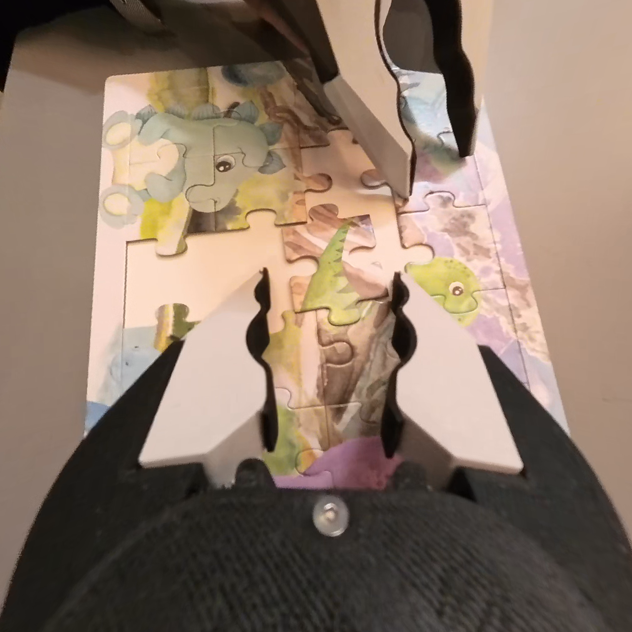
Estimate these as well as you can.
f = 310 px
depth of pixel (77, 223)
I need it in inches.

6.6 inches

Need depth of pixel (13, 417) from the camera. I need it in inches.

6.0 inches

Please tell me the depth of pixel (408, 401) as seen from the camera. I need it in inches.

2.9 inches

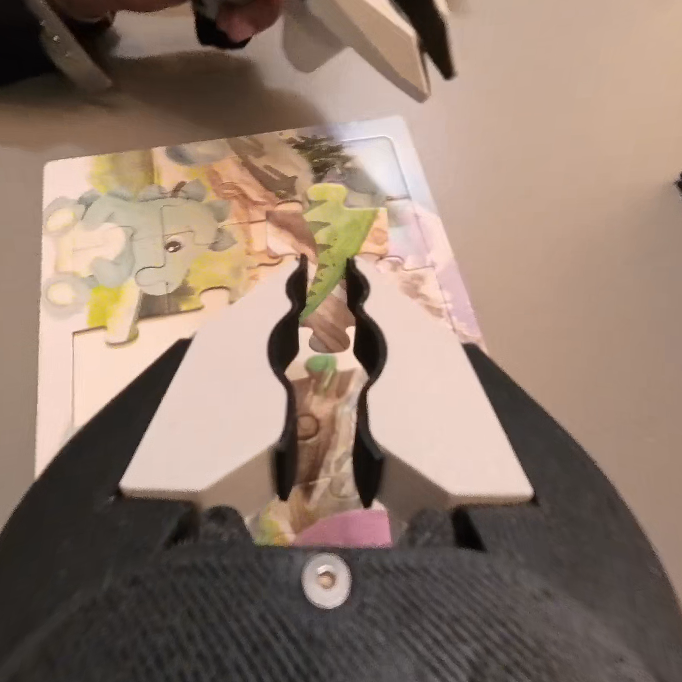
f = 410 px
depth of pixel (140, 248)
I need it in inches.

8.4 inches

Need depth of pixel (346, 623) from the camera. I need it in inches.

2.0 inches

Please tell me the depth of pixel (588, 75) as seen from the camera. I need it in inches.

10.6 inches

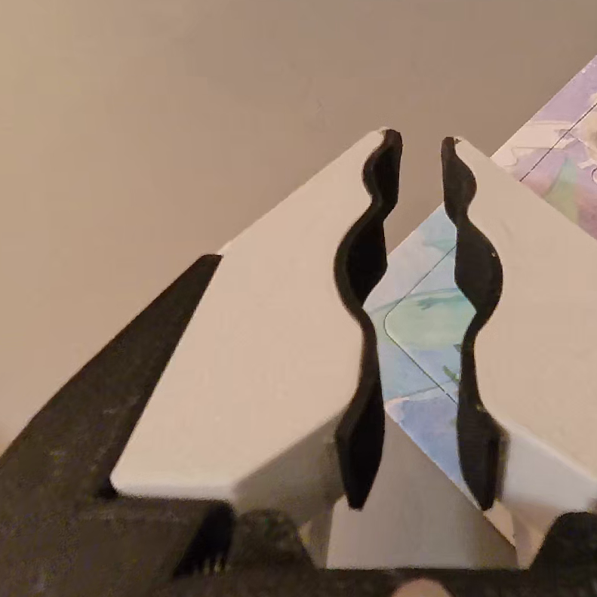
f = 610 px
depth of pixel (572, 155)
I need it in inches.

7.2 inches

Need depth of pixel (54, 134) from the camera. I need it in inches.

9.2 inches

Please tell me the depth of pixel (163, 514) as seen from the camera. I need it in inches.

2.8 inches

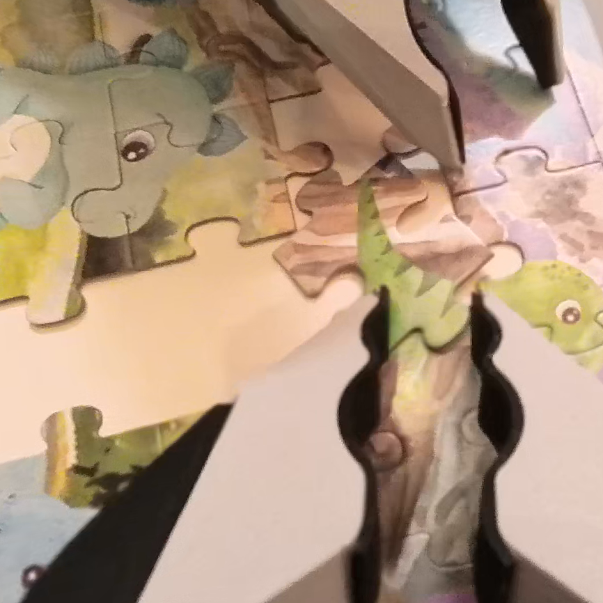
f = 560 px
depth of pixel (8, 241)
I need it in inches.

7.6 inches

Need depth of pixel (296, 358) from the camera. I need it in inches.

4.3 inches

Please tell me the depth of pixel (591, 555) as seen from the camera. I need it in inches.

2.4 inches

